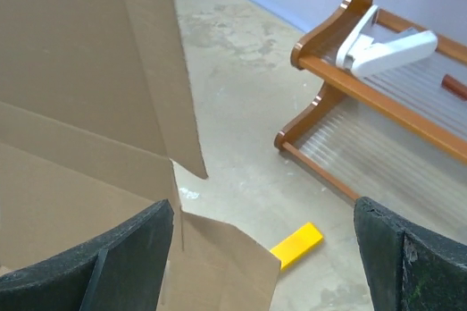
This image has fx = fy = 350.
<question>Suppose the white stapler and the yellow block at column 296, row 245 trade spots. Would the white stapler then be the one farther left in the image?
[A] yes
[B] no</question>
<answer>A</answer>
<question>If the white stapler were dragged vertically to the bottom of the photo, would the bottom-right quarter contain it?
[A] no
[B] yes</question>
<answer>B</answer>
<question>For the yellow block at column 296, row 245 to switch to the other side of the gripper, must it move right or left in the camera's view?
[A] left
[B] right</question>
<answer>A</answer>
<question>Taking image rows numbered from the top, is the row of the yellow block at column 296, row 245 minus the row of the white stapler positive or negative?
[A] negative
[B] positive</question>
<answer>B</answer>
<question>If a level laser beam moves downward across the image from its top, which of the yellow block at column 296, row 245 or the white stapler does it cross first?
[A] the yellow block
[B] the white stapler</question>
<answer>B</answer>
